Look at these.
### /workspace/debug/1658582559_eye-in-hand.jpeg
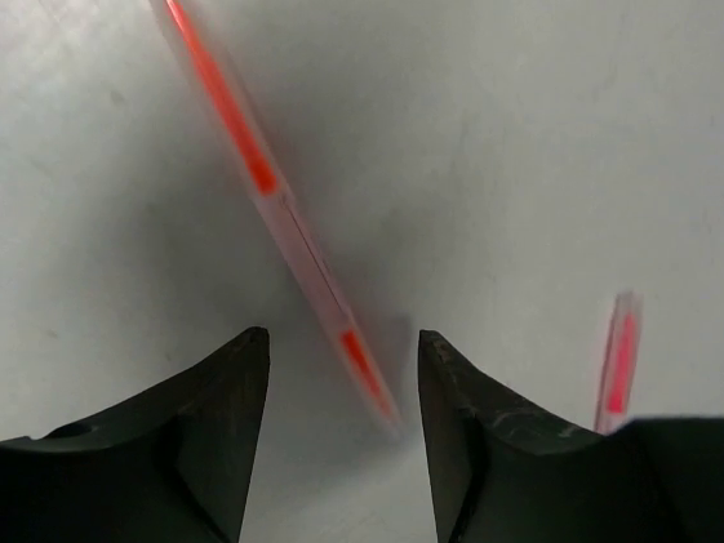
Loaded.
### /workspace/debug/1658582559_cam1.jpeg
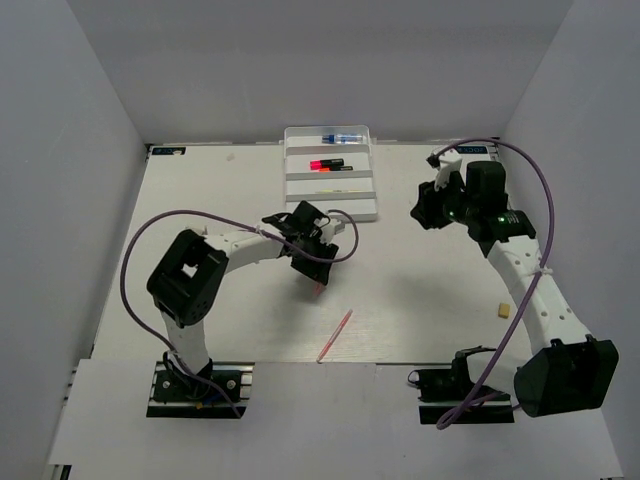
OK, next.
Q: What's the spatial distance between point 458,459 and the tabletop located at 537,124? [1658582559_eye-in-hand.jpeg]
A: ~10.6 cm
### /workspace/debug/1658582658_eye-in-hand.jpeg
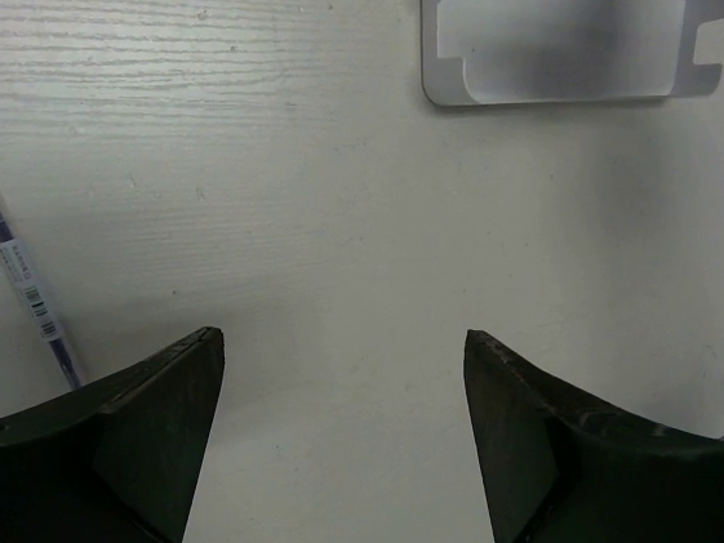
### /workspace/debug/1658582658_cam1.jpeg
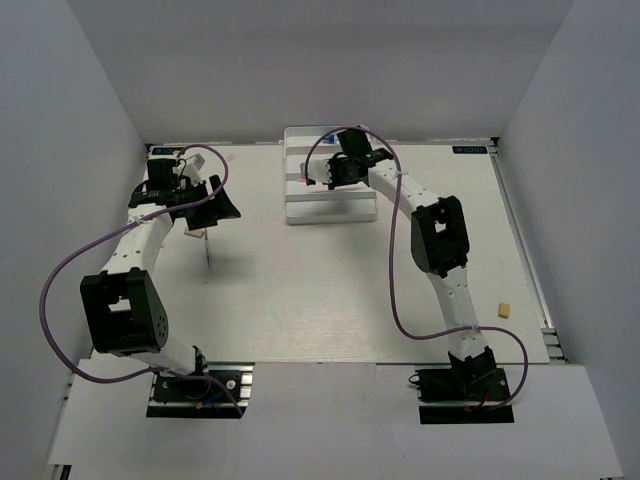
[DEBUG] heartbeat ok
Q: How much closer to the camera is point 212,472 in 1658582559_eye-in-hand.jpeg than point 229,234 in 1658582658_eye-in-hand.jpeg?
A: 17.2 cm
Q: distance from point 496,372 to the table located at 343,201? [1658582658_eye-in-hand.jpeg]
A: ~19.7 cm
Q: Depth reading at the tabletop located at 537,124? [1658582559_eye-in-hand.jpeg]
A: ~15.0 cm
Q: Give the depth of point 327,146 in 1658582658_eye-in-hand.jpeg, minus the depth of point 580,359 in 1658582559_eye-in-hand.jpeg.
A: 8.4 cm
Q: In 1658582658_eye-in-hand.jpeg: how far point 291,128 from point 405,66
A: ~8.1 cm
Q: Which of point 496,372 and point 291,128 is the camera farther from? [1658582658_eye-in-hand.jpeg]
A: Point 291,128
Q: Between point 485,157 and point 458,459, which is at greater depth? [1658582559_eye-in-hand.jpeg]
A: Point 485,157
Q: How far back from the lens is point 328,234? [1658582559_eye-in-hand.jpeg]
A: ~14.4 cm
